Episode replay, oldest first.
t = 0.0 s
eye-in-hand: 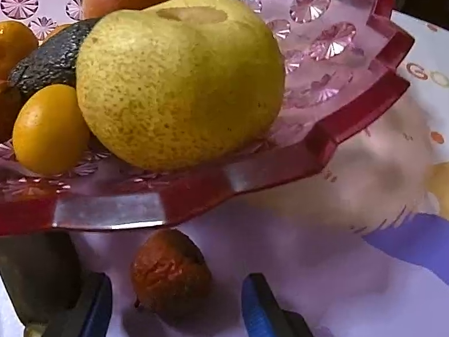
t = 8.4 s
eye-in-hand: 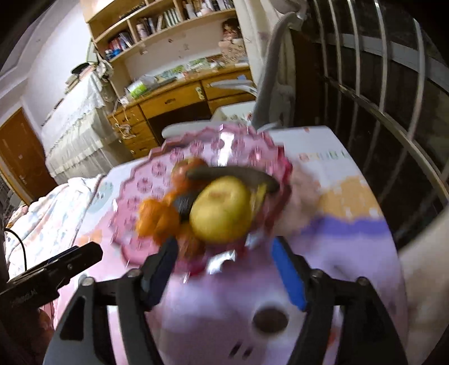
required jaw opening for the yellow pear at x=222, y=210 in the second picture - 6.1 centimeters
